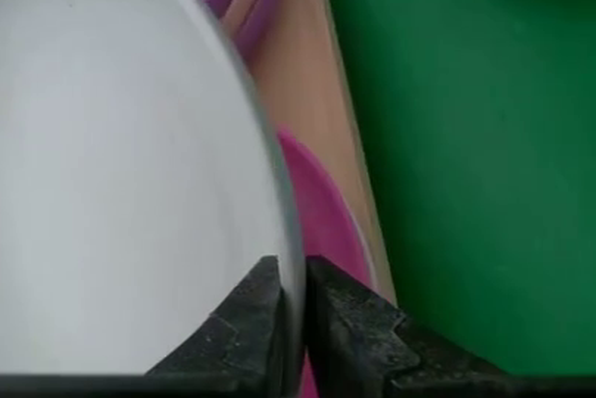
I need to move sideways to line up with the white plate at <103, 205>, and the move is 61 millimeters to the left.
